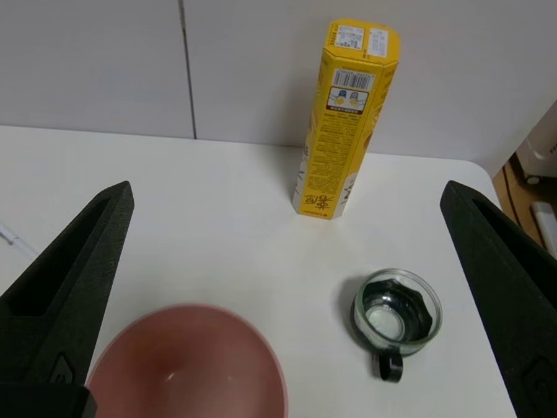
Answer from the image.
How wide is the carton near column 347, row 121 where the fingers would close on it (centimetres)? The carton near column 347, row 121 is roughly 5.9 centimetres across.
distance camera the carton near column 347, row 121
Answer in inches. The carton near column 347, row 121 sits 14.0 inches from the camera.
